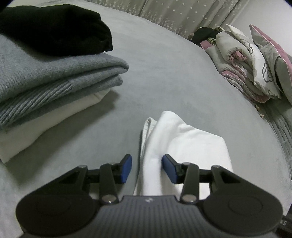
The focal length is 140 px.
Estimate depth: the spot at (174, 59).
approx. 46.9 centimeters
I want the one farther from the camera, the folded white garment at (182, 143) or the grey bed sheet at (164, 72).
the grey bed sheet
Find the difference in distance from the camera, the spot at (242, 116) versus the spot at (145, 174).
approx. 32.4 centimeters
